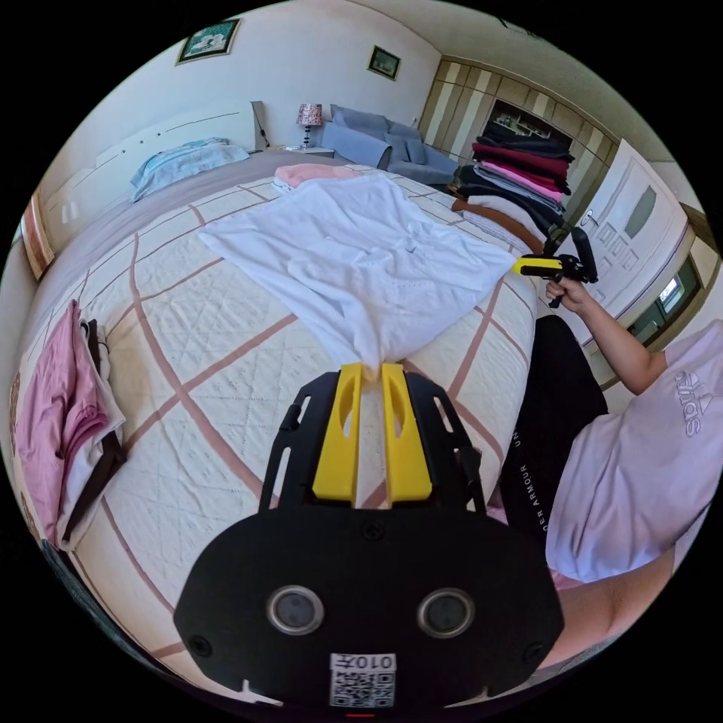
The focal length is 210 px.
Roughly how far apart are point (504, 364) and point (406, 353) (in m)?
0.19

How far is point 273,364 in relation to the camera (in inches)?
9.19

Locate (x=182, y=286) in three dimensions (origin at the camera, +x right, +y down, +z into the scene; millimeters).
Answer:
(-317, -145, 268)

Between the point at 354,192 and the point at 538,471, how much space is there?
34.90 inches

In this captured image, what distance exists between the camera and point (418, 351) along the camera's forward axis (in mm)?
284

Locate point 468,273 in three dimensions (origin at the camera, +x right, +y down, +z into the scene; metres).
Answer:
(0.225, -0.209, 0.401)

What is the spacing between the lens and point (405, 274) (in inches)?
14.43

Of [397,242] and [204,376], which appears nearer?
[204,376]

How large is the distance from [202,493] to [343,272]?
1.198 feet

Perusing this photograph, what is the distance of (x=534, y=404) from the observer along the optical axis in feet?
1.50

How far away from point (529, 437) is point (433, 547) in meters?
0.57

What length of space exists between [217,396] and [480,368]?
1.178 ft

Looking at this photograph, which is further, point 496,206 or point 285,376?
point 496,206

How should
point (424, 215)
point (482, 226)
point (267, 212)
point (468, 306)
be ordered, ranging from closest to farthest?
point (468, 306), point (267, 212), point (424, 215), point (482, 226)

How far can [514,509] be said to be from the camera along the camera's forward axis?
1.242 feet

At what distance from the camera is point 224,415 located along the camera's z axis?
19.3 cm

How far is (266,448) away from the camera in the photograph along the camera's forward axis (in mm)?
187

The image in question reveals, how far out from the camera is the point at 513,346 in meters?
0.35

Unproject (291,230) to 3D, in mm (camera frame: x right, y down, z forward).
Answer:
(-161, -306, 391)

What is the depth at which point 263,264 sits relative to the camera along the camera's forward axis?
322 mm

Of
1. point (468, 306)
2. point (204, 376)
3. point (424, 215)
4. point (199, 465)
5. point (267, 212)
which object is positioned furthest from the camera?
point (424, 215)

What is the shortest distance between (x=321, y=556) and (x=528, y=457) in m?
0.57

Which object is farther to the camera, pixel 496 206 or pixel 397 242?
pixel 496 206
